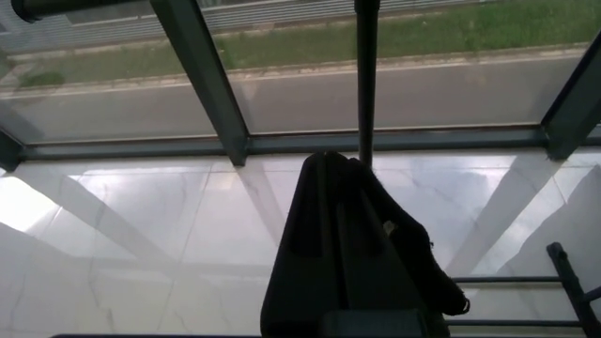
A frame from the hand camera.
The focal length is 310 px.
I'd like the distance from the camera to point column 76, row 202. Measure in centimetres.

125.6

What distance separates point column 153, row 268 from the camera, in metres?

1.079

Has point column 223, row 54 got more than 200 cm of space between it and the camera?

no

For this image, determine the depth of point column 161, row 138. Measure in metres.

1.342

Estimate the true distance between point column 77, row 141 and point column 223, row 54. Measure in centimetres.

88.1

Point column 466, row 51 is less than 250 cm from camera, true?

yes

